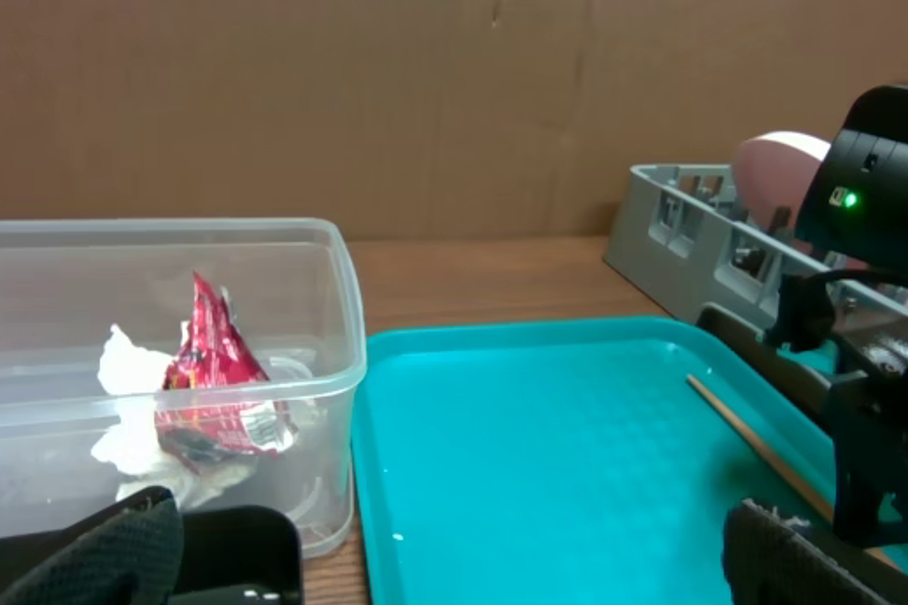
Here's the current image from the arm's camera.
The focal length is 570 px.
1. how far left or right do the fingers have to go to be in line with the chopstick at [766, 455]
Give it in metres. Leave out the unit. Positive means right.
0.201
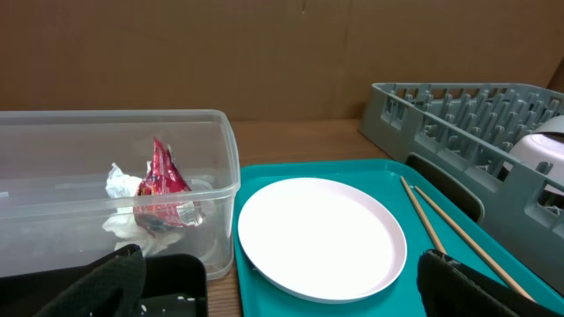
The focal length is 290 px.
2. how far left or right do the fingers have to go to be in line with the chopstick at [477, 247]
Give it in metres. Leave out the unit. Count right as positive.
0.231
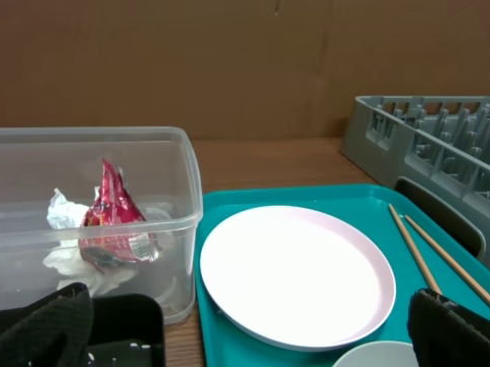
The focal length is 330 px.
3. how far left or right do the fingers have to go to be in line with the chopstick at [486, 296]
Give it in metres. Leave out the unit. Count right as positive.
0.233
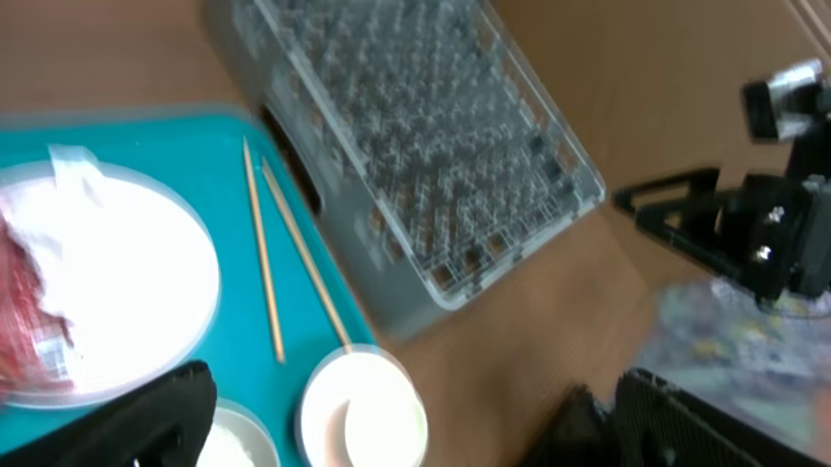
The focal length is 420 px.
4. how far left or right do the fingers have to go to be in line with the chopstick at [249, 167]
Give it in metres. Leave out the unit. Positive means right.
-0.184
